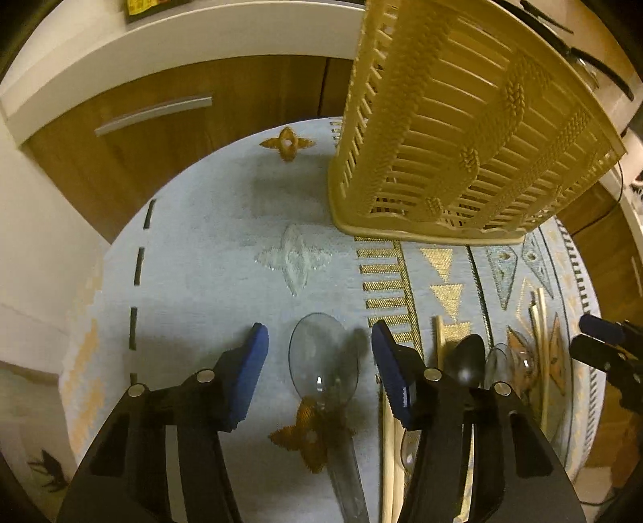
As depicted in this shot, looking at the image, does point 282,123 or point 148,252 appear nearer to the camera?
point 148,252

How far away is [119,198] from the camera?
0.26 meters

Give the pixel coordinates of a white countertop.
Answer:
[181, 36]

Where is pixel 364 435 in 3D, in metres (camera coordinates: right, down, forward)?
(0.023, 0.092, 0.111)

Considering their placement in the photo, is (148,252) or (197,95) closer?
(148,252)

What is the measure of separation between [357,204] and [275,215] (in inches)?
2.14

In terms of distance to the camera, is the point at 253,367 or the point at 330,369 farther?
the point at 330,369

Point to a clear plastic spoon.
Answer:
[323, 357]

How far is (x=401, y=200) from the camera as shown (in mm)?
126

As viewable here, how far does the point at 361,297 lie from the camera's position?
14.1 centimetres

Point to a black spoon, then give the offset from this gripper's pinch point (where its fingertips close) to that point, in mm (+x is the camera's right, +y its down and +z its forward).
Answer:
[466, 357], offset (82, 17, -14)

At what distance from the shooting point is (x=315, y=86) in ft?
0.59

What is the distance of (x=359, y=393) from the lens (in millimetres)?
120

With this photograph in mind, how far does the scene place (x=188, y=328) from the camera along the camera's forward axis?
0.400 feet

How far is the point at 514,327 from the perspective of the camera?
14.4 cm

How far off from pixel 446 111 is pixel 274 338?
0.432 feet

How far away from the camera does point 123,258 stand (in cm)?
13.0

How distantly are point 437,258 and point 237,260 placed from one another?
0.426 ft

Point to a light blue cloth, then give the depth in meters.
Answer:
[200, 281], 0.133 meters

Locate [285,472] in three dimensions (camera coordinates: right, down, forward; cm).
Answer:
(-2.0, 11.1, 9.8)

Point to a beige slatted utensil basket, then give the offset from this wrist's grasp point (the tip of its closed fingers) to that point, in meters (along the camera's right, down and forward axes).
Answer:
(461, 133), offset (0.056, -0.088, -0.054)

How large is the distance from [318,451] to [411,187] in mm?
146
